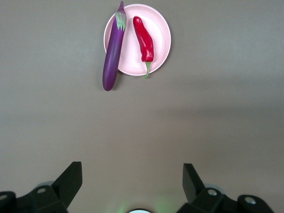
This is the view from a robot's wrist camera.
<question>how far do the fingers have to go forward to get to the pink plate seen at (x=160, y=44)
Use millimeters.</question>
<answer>379 millimeters</answer>
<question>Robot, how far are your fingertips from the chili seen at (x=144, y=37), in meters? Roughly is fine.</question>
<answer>0.42 meters</answer>
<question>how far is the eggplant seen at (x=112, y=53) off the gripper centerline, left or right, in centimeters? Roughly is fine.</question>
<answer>left by 7 centimeters</answer>
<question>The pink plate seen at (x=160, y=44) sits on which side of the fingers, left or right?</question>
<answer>right</answer>
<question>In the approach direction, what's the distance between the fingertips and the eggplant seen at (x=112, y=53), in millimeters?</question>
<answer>329 millimeters</answer>
